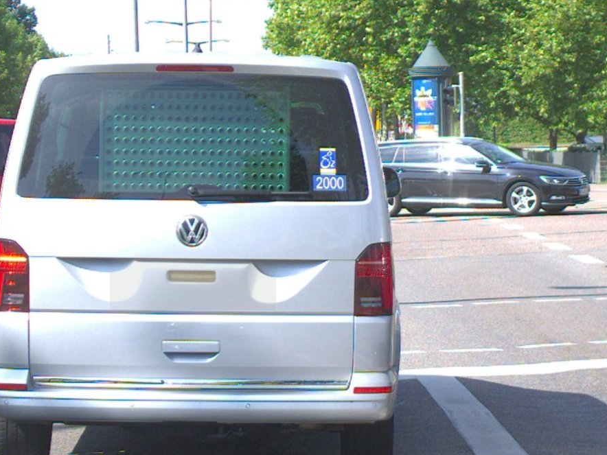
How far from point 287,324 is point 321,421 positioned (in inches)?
17.1

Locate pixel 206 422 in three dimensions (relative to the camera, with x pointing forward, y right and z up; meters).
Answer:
(9.83, -0.40, -0.81)

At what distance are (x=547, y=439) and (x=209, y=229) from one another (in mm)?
3414

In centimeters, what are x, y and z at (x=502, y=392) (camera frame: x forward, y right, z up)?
(1477, 125, -103)

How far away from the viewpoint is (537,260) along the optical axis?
2970cm

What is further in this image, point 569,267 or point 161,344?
point 569,267

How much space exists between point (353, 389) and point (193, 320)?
73 cm

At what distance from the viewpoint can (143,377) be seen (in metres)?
9.86

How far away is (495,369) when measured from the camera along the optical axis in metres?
16.4

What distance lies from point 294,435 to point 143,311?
81 cm

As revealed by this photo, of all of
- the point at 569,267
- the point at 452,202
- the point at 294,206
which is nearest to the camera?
the point at 294,206

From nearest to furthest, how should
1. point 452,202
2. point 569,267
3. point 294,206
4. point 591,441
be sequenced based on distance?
1. point 294,206
2. point 591,441
3. point 569,267
4. point 452,202

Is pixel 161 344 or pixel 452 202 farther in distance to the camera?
pixel 452 202

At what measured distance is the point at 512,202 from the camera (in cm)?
4337

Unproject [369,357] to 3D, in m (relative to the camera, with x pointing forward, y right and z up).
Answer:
(9.94, 0.28, -0.54)

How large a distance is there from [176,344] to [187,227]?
0.58 metres

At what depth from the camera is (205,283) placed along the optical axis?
989 centimetres

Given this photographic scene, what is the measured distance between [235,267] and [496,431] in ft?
10.6

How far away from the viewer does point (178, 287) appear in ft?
32.3

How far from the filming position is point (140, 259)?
9.88m

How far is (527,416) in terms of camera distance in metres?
13.5

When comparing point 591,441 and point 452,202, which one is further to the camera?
point 452,202

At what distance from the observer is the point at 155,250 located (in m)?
9.90
